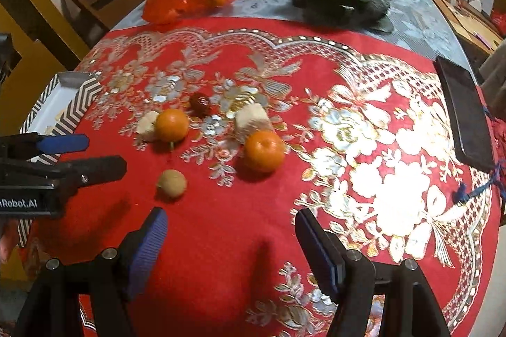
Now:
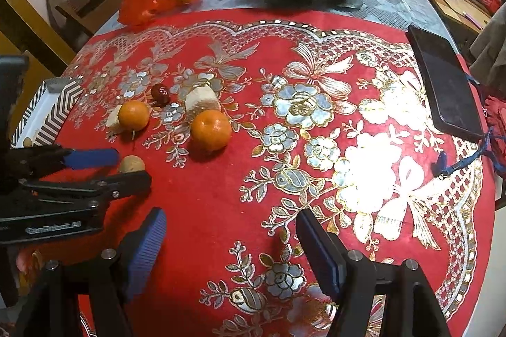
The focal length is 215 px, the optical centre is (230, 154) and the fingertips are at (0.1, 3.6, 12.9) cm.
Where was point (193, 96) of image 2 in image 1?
[245, 113]
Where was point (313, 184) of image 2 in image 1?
[358, 209]
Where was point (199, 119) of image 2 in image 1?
[255, 139]
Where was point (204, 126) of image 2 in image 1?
[261, 147]
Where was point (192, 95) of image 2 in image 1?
[243, 112]
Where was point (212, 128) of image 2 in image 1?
[268, 150]
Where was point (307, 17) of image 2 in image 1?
[345, 38]
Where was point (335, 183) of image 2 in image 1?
[376, 209]
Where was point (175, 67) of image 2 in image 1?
[213, 76]
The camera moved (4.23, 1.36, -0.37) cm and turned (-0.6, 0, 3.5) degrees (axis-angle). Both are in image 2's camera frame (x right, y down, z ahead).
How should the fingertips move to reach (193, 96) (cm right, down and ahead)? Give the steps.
Match in image 1: (245, 113)
Lens distortion: small
With the camera's turn undone = (245, 113) rotated by (0.6, 0, -3.5) degrees = (242, 110)
Parallax in x = 242 - 193 = 49 px
Pixels from centre = 242 - 230 = 12 px
Depth = (focal length * move right - pixels from centre * move ahead) / parallax = (215 * 4.23 - 12 * (-0.37)) / 49 = (909.45 - (-4.44)) / 49 = 913.89 / 49 = 18.7 cm
Right of the camera: about -3.3 cm
Down from the camera: about -5.2 cm
Offset = (right, down, depth) - fingertips = (-3.3, -5.2, 18.7) - (0.1, 3.6, 12.9) = (-3.4, -8.8, 5.8) cm
If I closed now, would that point be between the fingertips? no
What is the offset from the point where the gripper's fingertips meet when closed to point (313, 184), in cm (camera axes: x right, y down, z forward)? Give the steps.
Match in image 1: (358, 209)
Lens distortion: too large to triangulate
Estimated depth: about 14.7 cm
Right of the camera: about 6.0 cm
Down from the camera: about 2.2 cm
Offset = (right, down, depth) - fingertips = (6.0, 2.2, 14.7) - (0.1, 3.6, 12.9) = (5.9, -1.4, 1.8) cm
If I closed now, would that point be between the fingertips? no
